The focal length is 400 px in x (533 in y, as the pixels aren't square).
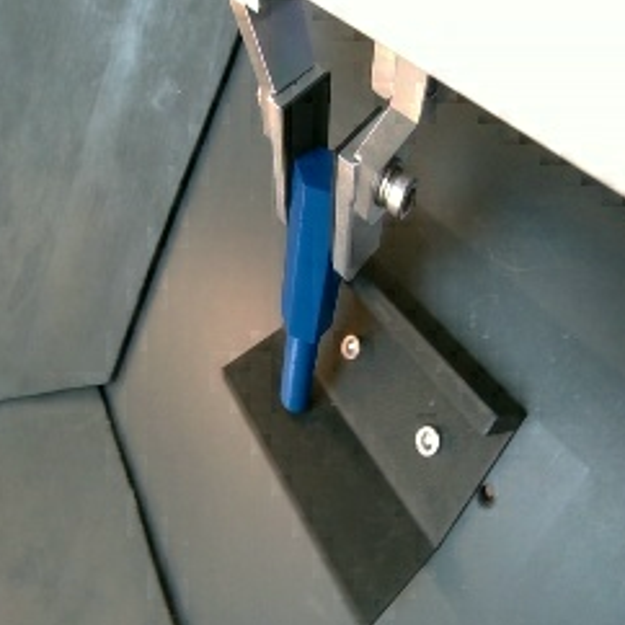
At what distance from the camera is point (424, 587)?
18.0 centimetres

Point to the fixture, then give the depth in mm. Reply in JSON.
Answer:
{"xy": [396, 471], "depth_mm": 186}

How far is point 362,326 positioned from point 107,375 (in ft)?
0.885

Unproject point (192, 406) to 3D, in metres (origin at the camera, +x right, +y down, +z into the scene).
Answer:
(-0.089, 0.052, 0.297)

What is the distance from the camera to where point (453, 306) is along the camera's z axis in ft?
0.605

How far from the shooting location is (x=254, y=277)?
268mm

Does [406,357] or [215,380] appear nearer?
[406,357]

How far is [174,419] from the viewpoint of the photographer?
30.9 cm

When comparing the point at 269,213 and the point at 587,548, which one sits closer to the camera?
the point at 587,548

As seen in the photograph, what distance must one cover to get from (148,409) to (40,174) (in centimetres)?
17.0

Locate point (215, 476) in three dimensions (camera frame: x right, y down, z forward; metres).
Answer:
(-0.066, 0.084, 0.273)

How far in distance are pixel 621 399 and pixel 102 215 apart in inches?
13.78

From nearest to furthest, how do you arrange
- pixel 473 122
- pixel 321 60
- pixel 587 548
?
pixel 587 548, pixel 473 122, pixel 321 60

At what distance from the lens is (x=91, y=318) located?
0.352 m

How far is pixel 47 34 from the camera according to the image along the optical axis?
0.982 feet

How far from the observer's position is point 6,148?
321 millimetres

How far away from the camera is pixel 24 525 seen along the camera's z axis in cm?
31.6

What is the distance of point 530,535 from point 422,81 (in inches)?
5.39
